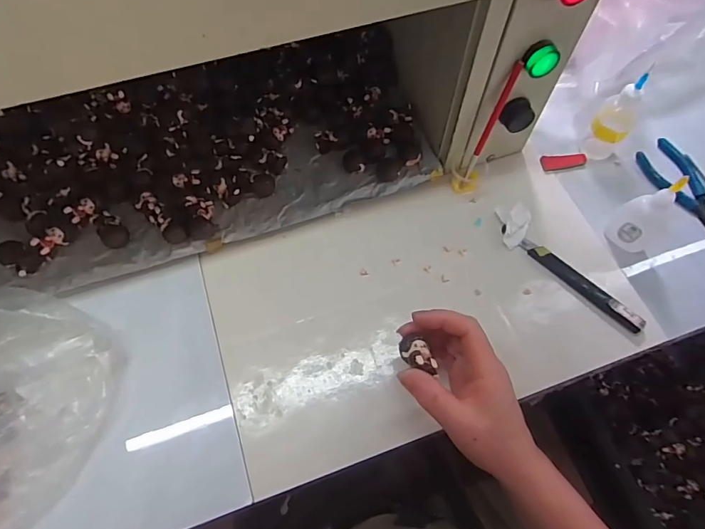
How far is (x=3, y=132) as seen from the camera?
0.488m

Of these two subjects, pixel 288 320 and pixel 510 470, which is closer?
pixel 510 470

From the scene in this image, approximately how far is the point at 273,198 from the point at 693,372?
0.659 m

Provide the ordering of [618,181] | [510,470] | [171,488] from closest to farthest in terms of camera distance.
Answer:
[510,470] → [171,488] → [618,181]

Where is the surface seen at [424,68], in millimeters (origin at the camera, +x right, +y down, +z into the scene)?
(74, -203, 464)

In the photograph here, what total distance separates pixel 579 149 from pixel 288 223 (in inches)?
13.52

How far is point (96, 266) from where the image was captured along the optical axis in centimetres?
44.2

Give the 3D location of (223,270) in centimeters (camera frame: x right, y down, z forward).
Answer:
(-12.8, 0.6, 45.1)

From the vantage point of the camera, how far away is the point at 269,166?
485 millimetres

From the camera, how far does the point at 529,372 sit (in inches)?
16.68

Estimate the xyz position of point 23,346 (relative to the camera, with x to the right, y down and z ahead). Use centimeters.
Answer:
(-29.0, 7.2, 40.2)

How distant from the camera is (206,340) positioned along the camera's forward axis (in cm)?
42.5

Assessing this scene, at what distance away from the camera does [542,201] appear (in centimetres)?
48.4

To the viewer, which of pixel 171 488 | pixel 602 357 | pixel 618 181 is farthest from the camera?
pixel 618 181

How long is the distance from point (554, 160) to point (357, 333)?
12.00 inches

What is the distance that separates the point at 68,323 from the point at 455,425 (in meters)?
0.348

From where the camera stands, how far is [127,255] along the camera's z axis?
44.6 cm

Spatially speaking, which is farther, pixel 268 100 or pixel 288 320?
pixel 268 100

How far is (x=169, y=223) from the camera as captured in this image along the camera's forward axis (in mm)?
443

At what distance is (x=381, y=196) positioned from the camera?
0.486 metres

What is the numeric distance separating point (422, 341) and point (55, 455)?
31.2cm

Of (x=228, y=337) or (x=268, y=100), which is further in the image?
(x=268, y=100)

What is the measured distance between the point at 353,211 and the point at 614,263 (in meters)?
0.272
